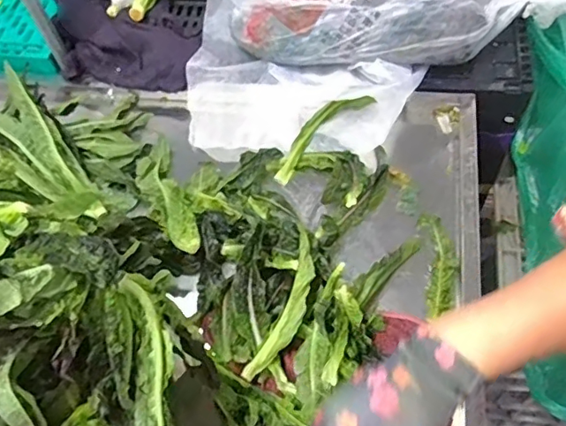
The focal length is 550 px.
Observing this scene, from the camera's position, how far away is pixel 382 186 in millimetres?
627

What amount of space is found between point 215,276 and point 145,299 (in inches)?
6.55

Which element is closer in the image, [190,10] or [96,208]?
[96,208]

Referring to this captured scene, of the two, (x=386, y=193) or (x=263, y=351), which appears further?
(x=386, y=193)

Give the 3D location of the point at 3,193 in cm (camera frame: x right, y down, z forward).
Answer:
(-29.2, -2.0, 57.6)

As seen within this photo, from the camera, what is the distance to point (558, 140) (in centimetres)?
64.0

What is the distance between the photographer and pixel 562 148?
2.040 feet

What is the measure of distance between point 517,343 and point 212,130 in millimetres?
470

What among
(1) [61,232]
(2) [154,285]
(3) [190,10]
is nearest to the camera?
(1) [61,232]

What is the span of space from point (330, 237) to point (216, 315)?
146mm

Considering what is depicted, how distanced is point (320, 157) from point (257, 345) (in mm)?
237

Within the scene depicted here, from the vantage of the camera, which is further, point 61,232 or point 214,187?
point 214,187

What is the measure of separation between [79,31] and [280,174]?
0.351 m

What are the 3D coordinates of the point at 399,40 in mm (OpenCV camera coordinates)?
(139, -205, 652)

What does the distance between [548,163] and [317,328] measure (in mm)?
363

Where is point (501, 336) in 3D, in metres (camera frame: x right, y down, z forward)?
(0.134, 0.076, 0.330)

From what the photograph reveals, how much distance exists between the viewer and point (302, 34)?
66.3 centimetres

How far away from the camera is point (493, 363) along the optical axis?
327 millimetres

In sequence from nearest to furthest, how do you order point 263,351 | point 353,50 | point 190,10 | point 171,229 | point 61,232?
point 61,232
point 263,351
point 171,229
point 353,50
point 190,10

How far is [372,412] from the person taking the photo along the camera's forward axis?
0.325 meters

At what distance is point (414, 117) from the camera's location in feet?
2.254

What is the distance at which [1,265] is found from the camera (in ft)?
1.083

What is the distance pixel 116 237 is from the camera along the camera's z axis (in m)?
0.514
